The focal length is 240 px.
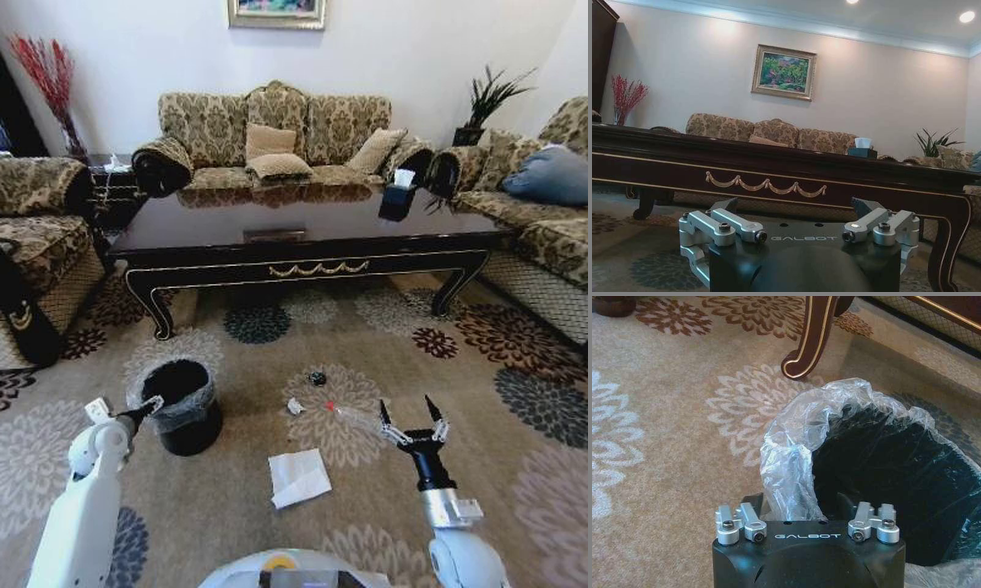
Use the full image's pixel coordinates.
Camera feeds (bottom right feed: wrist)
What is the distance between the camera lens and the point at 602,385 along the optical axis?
0.498m

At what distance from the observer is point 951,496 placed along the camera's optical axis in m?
0.282

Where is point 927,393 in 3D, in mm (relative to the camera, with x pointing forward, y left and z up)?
(986, -580, 214)

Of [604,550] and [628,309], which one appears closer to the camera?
[604,550]

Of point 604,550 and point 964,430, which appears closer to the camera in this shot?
point 604,550

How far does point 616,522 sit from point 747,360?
0.545 metres

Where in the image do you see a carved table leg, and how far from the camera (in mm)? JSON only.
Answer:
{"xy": [808, 339], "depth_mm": 639}

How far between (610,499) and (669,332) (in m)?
0.525

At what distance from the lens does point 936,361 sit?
1294 millimetres

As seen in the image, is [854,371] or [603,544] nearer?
[603,544]

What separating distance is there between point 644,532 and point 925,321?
1.886 m

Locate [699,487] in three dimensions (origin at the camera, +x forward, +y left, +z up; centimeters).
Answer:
(42.9, 15.7, -7.6)

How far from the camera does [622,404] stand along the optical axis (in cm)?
48.4

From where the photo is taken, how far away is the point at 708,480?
0.441 meters

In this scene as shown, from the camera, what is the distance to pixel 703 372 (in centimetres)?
62.5

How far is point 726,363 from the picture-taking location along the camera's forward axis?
0.681m

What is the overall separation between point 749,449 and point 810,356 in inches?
13.08

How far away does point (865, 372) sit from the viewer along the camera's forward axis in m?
0.922
